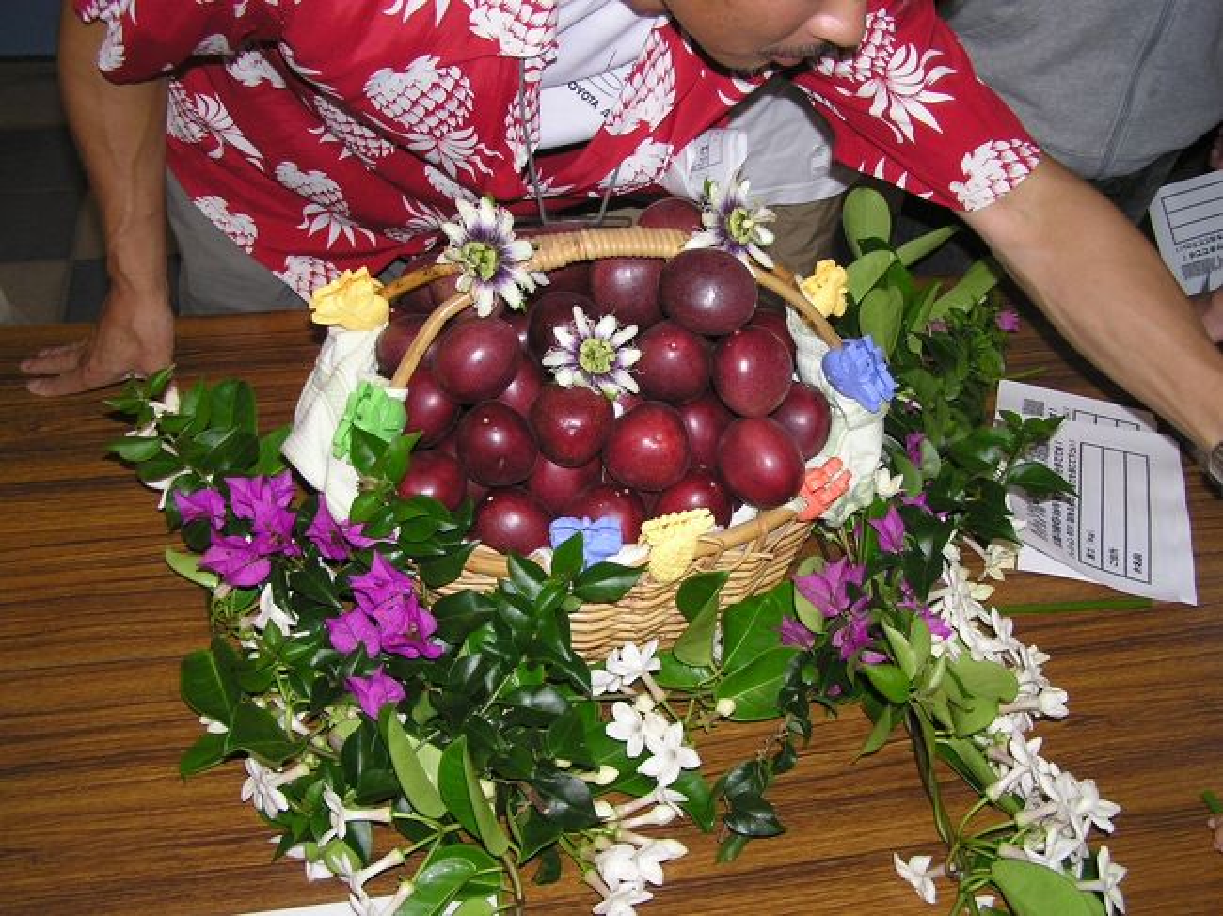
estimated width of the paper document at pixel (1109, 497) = 5 inches
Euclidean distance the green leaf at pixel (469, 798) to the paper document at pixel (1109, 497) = 22 inches
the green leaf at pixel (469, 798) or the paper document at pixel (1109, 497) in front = The green leaf
